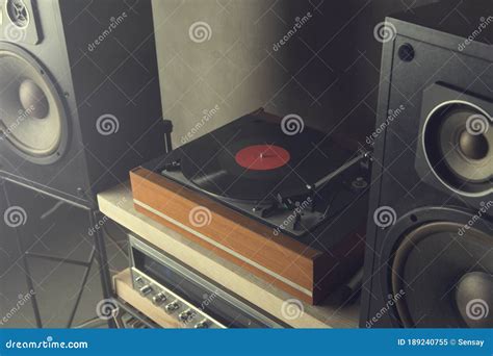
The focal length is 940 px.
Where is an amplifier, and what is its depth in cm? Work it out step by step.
Pixel: (189, 294)
Opposite edges: (131, 262), (283, 327)
Size in the image = √((283 - 131)² + (327 - 262)²) = 165 px
Actual size ≈ 30.1 cm
Distance = focal length · actual size / size in the image = 940 · 30.1 / 165 = 171.5 cm
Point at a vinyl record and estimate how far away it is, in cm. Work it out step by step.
Pixel: (259, 159)
Opposite edges: (182, 163), (348, 157)
Size in the image = √((348 - 182)² + (163 - 157)²) = 166 px
Actual size ≈ 29.0 cm
Distance = focal length · actual size / size in the image = 940 · 29.0 / 166 = 164.2 cm
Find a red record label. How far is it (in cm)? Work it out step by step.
Pixel: (262, 157)
Opposite edges: (235, 158), (290, 156)
Size in the image = √((290 - 235)² + (158 - 156)²) = 55 px
Actual size ≈ 9.7 cm
Distance = focal length · actual size / size in the image = 940 · 9.7 / 55 = 165.8 cm
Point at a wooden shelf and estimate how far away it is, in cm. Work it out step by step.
Pixel: (218, 265)
Opposite edges: (98, 201), (356, 326)
Size in the image = √((356 - 98)² + (326 - 201)²) = 287 px
Actual size ≈ 48.9 cm
Distance = focal length · actual size / size in the image = 940 · 48.9 / 287 = 160.2 cm
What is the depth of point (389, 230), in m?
1.297
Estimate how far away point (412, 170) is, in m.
1.245
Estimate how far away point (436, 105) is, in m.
1.182
